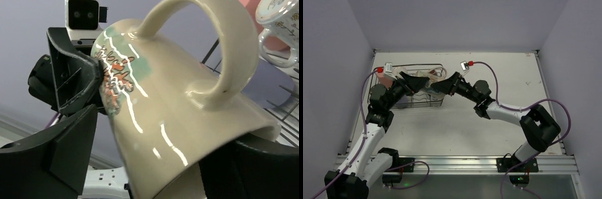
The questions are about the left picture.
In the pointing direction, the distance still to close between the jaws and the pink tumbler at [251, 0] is 28 centimeters.
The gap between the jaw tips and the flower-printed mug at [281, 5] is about 29 centimeters.
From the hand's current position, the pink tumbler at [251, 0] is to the right.
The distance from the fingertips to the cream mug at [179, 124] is 6 centimeters.
